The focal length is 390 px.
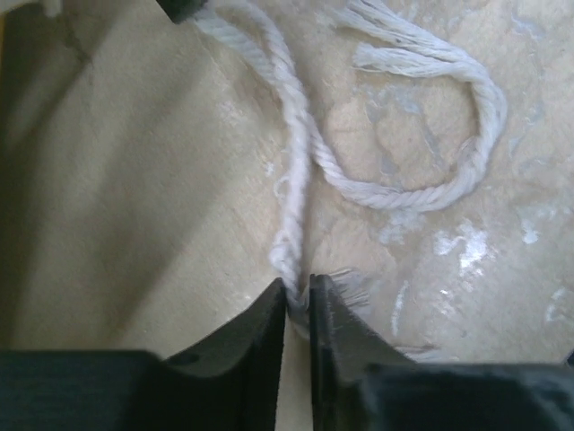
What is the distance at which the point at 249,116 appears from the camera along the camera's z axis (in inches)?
6.20

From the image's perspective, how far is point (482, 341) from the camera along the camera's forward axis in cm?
14.3

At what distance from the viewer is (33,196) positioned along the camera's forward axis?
16.9 centimetres

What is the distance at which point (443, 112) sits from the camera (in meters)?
0.147

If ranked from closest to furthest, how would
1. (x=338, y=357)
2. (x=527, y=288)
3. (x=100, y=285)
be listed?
(x=338, y=357)
(x=527, y=288)
(x=100, y=285)

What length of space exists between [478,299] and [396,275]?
0.033 meters

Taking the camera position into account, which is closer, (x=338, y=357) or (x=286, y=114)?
(x=338, y=357)

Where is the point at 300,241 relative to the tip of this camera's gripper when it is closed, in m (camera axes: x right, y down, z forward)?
(-0.001, -0.015, 0.004)

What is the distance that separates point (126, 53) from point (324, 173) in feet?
0.316

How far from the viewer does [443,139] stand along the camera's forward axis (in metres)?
0.147

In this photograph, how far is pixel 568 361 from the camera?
141mm

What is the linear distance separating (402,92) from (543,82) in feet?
0.184

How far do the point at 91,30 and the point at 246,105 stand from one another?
0.239 ft

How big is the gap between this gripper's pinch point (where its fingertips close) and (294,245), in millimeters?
15

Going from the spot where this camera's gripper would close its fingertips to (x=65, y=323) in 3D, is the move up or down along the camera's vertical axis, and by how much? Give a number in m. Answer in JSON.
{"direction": "down", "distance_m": 0.019}

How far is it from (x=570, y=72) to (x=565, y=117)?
0.018m

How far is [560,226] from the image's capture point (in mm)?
140

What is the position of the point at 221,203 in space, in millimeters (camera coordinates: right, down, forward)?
(-26, -5, 158)

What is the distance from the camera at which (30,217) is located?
0.169 metres

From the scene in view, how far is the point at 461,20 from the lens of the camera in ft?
0.482

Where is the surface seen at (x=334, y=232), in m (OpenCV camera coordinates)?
(0.019, 0.007, 0.152)

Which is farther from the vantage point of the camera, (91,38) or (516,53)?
(91,38)

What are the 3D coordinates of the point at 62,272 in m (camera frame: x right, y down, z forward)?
(-0.092, 0.024, 0.167)

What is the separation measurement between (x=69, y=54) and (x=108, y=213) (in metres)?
0.068

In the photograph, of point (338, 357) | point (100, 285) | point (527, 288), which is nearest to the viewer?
point (338, 357)

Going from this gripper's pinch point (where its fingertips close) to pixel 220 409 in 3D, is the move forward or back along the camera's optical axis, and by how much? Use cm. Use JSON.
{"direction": "back", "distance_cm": 9.9}

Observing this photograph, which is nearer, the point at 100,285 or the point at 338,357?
the point at 338,357
